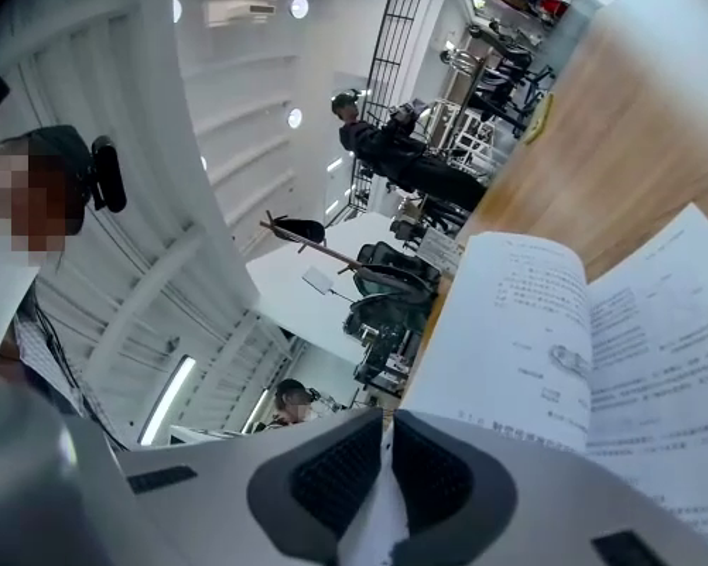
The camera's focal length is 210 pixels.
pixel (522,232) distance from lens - 0.29 m.
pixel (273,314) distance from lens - 3.33 m.
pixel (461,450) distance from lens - 0.05 m.
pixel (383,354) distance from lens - 1.53 m.
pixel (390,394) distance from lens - 2.24 m.
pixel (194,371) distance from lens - 2.65 m.
